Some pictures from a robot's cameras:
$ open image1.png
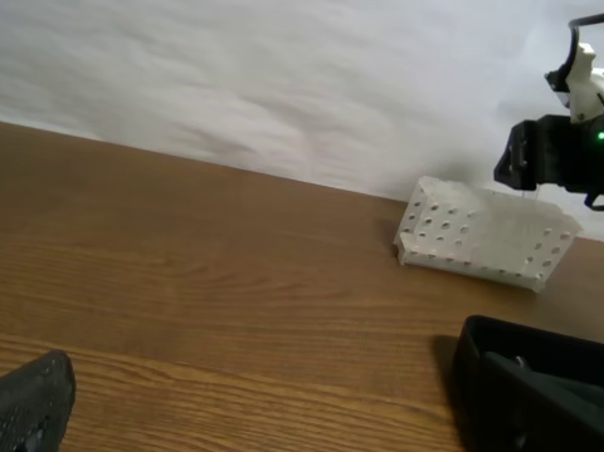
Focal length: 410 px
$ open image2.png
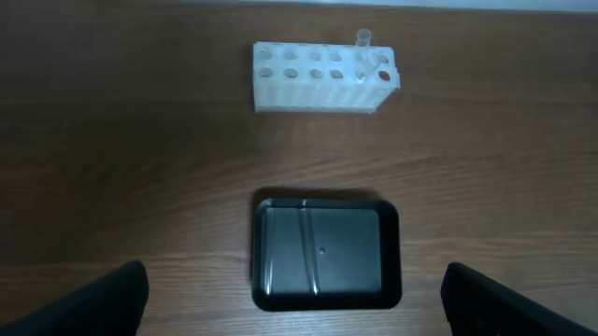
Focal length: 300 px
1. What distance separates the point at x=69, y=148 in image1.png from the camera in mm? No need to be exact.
558 mm from the camera.
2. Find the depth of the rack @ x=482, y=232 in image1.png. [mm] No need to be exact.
478 mm.
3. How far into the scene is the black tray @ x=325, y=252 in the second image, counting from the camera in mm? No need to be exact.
It's about 408 mm away.
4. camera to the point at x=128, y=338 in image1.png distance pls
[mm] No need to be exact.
That's 305 mm.
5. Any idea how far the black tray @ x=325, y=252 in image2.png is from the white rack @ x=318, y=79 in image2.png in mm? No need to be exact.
I'd say 225 mm.
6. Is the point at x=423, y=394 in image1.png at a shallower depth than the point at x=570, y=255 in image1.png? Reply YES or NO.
YES.
